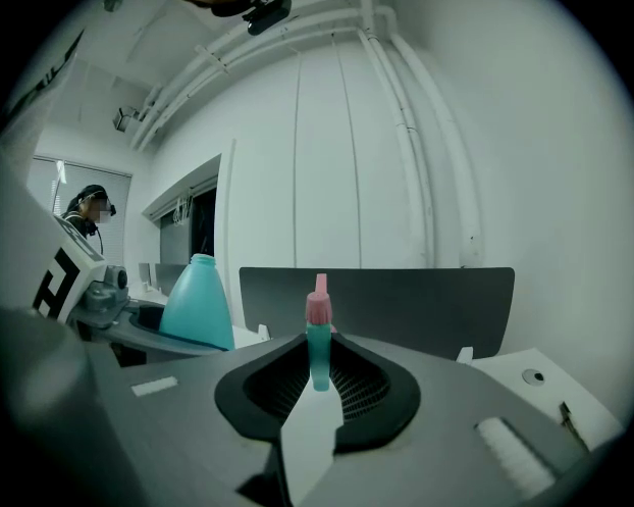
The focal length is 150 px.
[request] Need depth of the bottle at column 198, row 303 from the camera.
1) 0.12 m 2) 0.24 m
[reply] 1
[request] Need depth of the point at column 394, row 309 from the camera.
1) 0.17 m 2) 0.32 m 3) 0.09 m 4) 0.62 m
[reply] 2
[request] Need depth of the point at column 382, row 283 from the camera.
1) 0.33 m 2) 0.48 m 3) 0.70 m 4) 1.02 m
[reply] 1
